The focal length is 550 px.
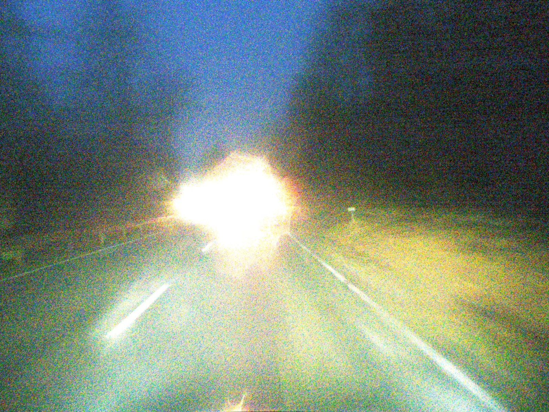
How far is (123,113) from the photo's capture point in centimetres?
4314

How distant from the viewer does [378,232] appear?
18.4 meters

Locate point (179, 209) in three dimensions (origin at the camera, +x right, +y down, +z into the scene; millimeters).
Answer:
(-8647, 319, 50191)

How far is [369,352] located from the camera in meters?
6.14

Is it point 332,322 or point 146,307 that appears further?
point 146,307

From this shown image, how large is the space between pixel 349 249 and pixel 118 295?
9615mm

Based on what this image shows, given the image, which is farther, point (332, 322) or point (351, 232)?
point (351, 232)

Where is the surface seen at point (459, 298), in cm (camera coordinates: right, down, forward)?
(285, 136, 858)

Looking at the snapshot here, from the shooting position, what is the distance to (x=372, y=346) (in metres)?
6.37

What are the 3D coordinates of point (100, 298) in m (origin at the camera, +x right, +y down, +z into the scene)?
(-2.95, 1.50, 9.36)

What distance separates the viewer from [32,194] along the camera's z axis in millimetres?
20495

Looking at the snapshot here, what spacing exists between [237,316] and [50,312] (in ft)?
9.24

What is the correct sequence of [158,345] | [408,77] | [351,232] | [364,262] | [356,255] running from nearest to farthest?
1. [158,345]
2. [364,262]
3. [356,255]
4. [408,77]
5. [351,232]

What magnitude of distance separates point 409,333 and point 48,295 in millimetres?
6233

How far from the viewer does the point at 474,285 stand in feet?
29.5

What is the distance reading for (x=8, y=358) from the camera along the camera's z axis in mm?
5794

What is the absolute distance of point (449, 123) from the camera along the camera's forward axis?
69.9 feet

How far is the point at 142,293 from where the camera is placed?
9769 millimetres

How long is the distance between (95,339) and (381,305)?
4.41 meters

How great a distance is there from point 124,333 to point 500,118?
663 inches

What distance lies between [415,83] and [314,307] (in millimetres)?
13629

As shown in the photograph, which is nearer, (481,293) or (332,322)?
(332,322)

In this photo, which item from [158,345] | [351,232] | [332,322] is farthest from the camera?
[351,232]
